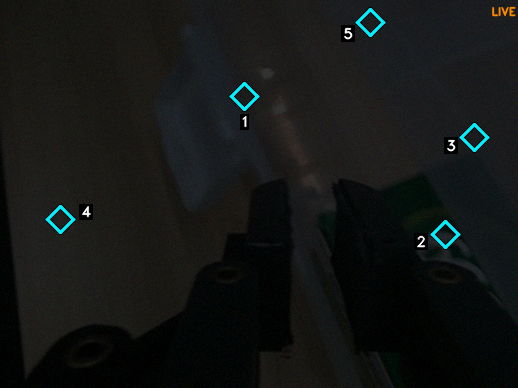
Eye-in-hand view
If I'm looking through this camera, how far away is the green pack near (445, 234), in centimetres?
14.5
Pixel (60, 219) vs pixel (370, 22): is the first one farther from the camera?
No
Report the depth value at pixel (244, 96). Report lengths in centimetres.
27.5
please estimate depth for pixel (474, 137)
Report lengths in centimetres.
25.4
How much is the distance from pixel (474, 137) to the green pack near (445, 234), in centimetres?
14.1
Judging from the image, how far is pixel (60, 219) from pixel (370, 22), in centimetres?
26.1
